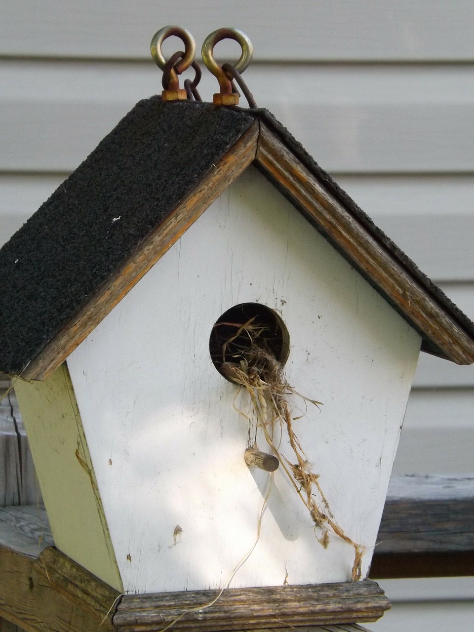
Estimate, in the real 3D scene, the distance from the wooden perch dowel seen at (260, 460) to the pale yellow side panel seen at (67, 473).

0.108 metres

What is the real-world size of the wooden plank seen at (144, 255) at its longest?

0.160 metres

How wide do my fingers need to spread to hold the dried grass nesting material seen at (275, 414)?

0.034 metres

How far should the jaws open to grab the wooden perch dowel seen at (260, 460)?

0.008 metres

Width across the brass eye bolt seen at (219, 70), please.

0.023 metres

